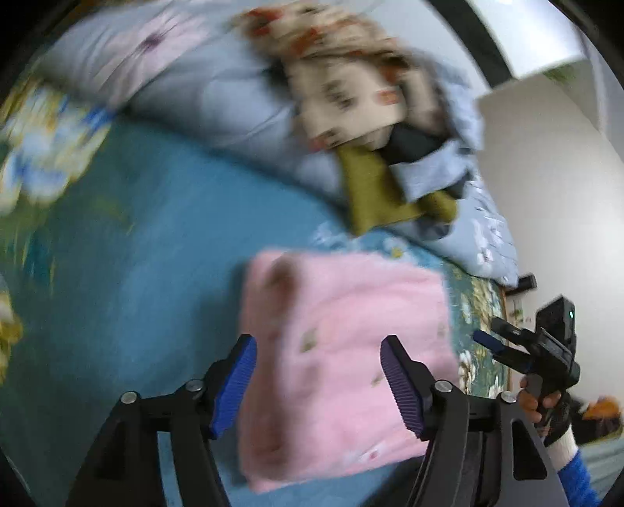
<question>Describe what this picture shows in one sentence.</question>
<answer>A wrist-view camera looks past black gripper fingers with blue pads at a folded pink cloth on a blue floral bed cover, with a pile of other fabrics behind it and another gripper held by a person at the right.</answer>
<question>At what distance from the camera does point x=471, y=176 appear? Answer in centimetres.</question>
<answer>29.3 cm</answer>
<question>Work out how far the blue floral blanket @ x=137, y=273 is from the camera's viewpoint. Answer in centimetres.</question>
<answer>14.6 cm</answer>
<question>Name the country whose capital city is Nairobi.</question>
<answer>Nairobi is the capital of Kenya.</answer>
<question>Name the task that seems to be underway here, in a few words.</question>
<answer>Folding laundry on a bed.</answer>
